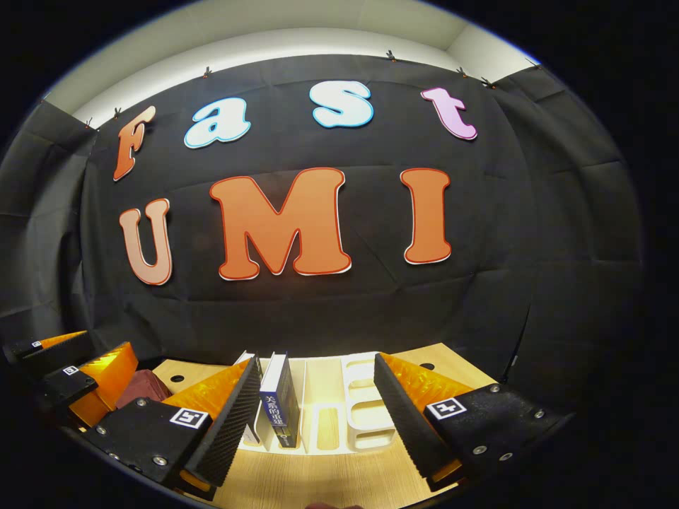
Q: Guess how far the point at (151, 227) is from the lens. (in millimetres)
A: Around 506 millimetres
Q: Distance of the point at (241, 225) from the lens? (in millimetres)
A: Around 532 millimetres
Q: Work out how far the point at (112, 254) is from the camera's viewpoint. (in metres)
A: Around 0.487 metres
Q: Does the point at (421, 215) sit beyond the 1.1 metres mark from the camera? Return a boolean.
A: False
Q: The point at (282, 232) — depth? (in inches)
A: Around 21.4 inches
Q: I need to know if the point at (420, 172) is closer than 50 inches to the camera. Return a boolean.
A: True
